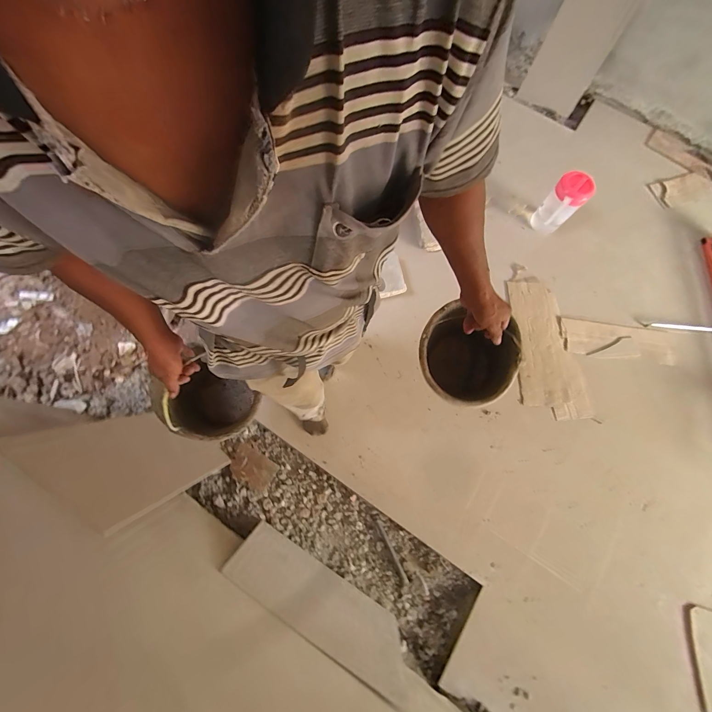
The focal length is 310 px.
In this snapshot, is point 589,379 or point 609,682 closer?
point 609,682

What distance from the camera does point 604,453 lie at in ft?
4.238

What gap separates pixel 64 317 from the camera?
1273 mm

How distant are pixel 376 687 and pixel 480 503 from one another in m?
0.661

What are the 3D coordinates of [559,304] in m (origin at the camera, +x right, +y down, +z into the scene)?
(1.001, -0.254, 1.528)

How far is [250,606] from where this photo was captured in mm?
784

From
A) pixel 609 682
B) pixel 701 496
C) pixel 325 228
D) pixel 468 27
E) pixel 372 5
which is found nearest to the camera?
pixel 372 5

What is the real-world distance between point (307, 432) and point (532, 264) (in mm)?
1377

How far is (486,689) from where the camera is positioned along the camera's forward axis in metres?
1.022

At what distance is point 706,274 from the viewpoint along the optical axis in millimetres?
1584

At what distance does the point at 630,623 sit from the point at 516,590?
1.355 ft

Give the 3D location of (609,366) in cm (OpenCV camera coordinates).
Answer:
(117.7, 4.8, 144.5)

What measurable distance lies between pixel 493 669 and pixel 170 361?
4.589 ft

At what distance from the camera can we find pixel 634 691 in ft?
3.468

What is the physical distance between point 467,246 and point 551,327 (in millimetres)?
1177

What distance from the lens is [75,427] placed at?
3.554 feet

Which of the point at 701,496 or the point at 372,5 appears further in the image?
the point at 701,496

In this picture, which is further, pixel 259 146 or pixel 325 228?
pixel 325 228

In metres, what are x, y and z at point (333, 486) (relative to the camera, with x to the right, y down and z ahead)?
(-0.086, 0.505, 1.203)

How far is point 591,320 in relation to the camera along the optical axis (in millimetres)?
1481

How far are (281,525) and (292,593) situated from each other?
258mm

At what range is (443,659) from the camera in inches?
41.50

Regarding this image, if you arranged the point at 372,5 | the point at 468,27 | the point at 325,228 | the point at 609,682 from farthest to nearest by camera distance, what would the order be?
1. the point at 609,682
2. the point at 325,228
3. the point at 468,27
4. the point at 372,5
